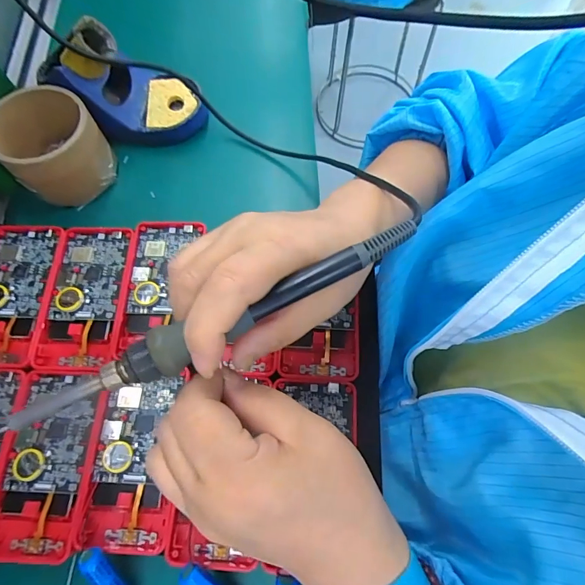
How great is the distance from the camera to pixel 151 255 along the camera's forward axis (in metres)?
0.33

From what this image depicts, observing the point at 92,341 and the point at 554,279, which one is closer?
the point at 554,279

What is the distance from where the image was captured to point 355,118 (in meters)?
1.29

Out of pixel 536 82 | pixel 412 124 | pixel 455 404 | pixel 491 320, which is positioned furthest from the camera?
pixel 412 124

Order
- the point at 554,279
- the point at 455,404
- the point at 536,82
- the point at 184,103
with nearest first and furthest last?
the point at 554,279
the point at 455,404
the point at 536,82
the point at 184,103

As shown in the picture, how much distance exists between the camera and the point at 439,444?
233mm

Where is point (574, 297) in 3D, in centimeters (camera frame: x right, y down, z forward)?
(12.0, 0.2, 16.1)

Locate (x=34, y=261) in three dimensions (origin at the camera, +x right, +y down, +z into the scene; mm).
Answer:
(-221, -26, 327)

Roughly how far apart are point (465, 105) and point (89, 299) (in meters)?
0.32

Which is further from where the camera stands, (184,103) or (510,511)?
(184,103)

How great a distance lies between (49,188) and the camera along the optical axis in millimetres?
339

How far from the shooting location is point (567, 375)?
0.18 meters

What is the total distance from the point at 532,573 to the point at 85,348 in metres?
0.31

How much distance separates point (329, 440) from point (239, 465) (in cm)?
4.5

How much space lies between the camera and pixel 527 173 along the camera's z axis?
0.19 metres

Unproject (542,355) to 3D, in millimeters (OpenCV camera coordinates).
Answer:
(125, 32, 190)

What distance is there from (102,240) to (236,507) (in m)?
0.27

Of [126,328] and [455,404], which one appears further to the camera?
[126,328]

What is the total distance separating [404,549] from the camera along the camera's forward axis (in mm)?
170

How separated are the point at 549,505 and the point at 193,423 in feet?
0.53

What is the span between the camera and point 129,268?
0.32m

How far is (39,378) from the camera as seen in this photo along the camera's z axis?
291mm

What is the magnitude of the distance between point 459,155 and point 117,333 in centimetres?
28.9
